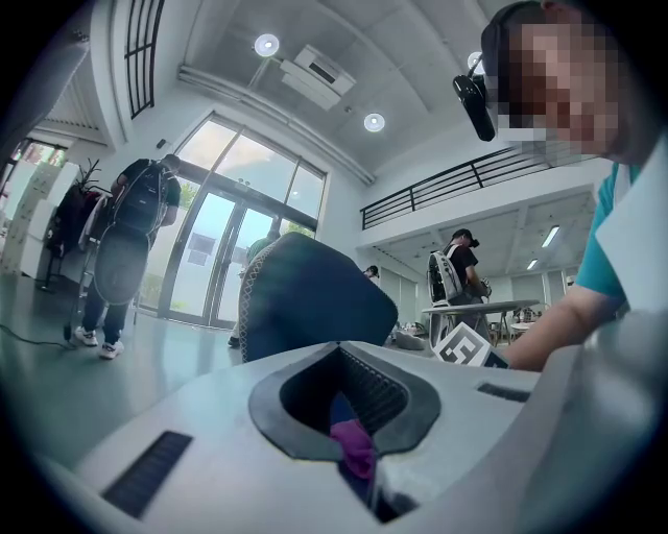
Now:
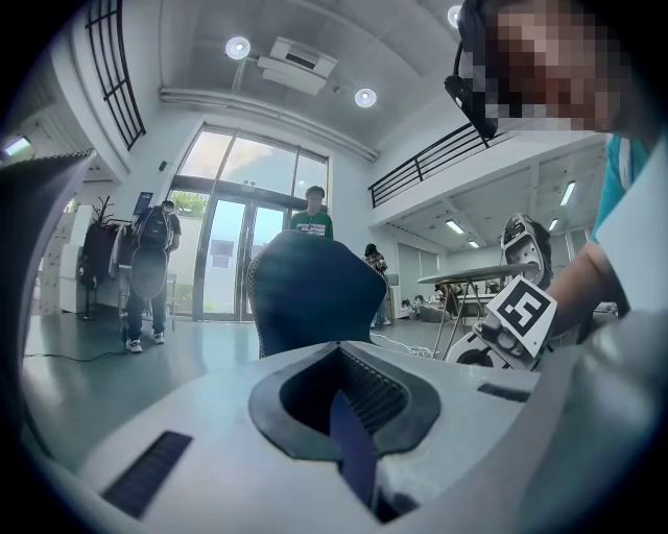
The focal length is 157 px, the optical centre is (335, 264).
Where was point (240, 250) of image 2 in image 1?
[221, 250]
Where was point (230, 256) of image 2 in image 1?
[208, 253]
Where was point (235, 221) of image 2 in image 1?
[221, 218]
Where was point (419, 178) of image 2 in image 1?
[411, 208]
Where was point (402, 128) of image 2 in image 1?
[402, 158]
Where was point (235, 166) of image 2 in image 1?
[232, 163]
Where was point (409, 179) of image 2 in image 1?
[402, 208]
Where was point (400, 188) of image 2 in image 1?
[391, 214]
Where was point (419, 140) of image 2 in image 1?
[416, 172]
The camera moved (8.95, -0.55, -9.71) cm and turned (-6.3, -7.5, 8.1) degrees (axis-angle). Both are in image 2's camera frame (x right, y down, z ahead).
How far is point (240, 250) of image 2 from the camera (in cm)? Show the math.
Same point in image 1: (221, 250)
Lens distortion: too large to triangulate
Depth: about 271.0 cm
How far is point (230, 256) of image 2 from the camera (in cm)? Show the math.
Same point in image 1: (208, 253)
Lens distortion: too large to triangulate
Depth: about 259.7 cm
